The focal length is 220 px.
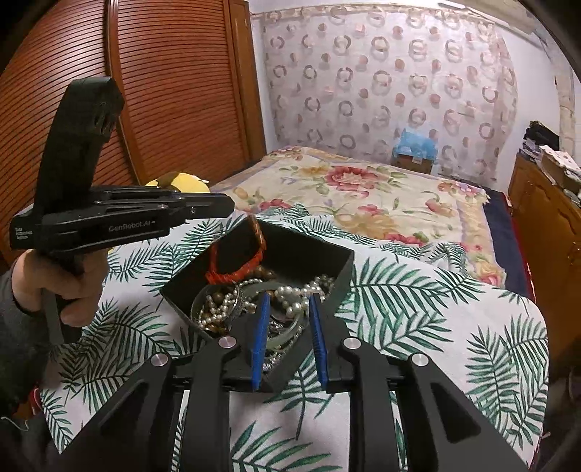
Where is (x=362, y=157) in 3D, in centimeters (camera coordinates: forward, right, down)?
(187.6, 67.8, -80.5)

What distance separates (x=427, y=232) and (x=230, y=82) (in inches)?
48.91

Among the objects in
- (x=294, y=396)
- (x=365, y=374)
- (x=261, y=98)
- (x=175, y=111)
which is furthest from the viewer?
(x=261, y=98)

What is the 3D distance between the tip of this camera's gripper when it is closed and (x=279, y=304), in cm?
8.8

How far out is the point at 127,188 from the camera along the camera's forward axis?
150 mm

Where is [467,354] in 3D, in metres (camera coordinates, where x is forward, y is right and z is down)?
(0.141, 0.168, 0.104)

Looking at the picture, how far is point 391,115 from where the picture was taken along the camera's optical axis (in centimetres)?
151.6

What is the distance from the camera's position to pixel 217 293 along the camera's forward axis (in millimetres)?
221

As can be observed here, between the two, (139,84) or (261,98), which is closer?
(139,84)

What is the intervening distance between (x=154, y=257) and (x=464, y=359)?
41.4cm

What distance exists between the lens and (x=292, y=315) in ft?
0.62

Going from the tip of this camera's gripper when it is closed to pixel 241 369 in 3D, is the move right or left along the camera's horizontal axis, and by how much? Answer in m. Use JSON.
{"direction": "left", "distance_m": 0.018}

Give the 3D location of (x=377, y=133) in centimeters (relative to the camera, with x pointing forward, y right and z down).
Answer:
(167.5, 77.0, -97.6)

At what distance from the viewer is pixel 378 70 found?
130.2cm

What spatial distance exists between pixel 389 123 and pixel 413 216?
1266 millimetres

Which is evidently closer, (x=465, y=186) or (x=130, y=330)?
(x=130, y=330)

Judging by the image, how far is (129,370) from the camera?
0.16 m

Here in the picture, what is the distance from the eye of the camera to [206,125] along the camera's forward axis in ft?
3.20

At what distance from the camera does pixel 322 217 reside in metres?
0.74

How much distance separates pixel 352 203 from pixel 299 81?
1.56 meters

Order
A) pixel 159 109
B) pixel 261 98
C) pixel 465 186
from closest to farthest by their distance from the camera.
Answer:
pixel 159 109 < pixel 465 186 < pixel 261 98

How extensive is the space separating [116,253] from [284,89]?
2.11m

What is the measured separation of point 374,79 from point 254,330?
2037 mm

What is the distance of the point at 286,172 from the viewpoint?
1.13m

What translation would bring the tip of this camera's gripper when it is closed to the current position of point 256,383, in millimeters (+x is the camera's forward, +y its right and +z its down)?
(-64, -12, 11)

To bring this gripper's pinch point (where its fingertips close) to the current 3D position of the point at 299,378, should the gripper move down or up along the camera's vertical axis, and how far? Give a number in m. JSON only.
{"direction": "down", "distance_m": 0.073}
